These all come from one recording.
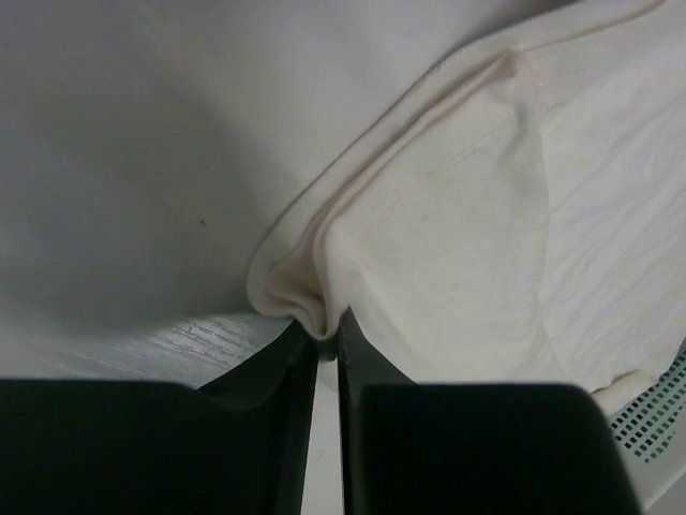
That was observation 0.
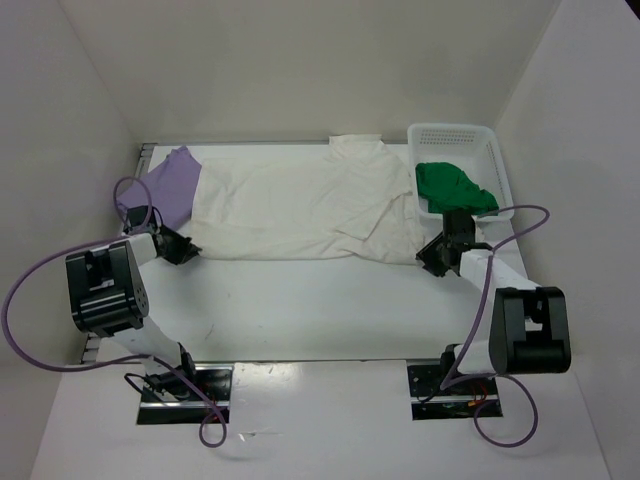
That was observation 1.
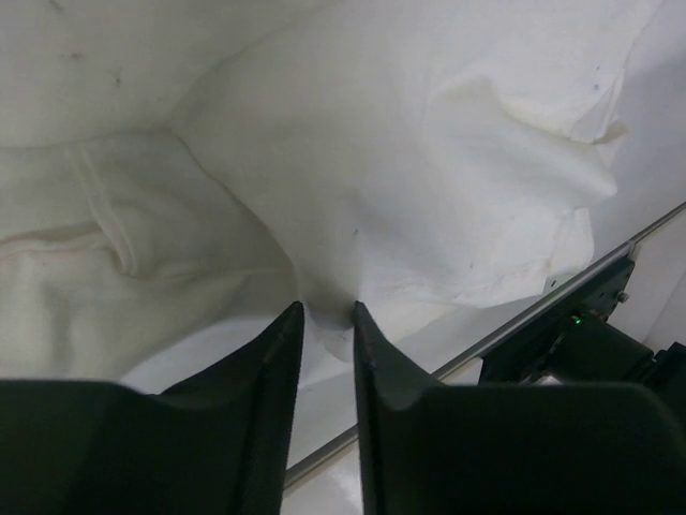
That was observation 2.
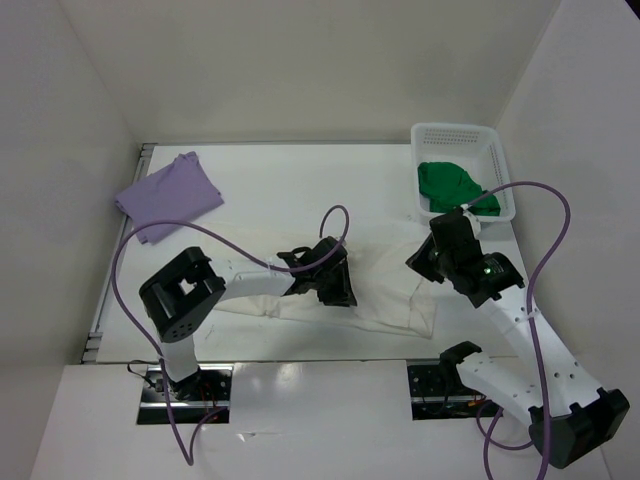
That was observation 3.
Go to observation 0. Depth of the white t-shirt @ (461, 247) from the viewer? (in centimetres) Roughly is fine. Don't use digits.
seventeen centimetres

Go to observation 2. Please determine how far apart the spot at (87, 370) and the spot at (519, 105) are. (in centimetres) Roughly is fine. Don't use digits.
eighteen centimetres

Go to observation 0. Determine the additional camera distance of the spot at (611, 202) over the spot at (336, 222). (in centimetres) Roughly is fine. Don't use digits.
nine centimetres

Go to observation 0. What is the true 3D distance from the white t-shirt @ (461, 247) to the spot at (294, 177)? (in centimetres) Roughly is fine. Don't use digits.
nine centimetres

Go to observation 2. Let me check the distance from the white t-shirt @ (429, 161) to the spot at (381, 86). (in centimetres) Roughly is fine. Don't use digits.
four centimetres

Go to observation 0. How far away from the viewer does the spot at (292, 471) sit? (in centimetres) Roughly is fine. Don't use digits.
seven centimetres

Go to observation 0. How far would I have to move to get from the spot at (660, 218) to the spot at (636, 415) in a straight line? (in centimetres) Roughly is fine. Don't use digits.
forty-three centimetres

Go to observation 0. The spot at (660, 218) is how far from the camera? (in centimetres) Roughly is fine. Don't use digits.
twenty-eight centimetres

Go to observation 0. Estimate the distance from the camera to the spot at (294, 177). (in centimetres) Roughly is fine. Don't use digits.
twelve centimetres

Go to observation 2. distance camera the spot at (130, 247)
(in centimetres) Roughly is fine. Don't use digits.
eleven centimetres

